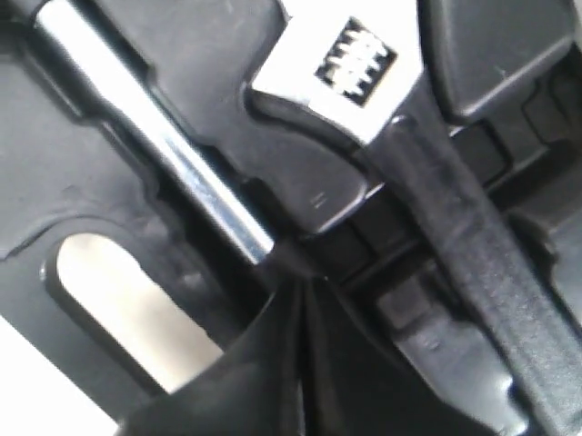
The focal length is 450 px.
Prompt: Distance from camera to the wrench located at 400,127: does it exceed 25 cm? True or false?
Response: false

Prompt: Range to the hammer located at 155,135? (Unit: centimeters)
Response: I'd estimate 9.8 cm.

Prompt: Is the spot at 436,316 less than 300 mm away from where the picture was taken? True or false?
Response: true

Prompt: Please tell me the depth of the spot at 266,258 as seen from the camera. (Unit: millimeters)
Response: Approximately 108 mm.

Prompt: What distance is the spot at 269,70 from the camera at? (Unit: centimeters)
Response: Around 9.6 cm.

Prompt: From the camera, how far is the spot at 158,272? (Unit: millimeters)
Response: About 107 mm from the camera.

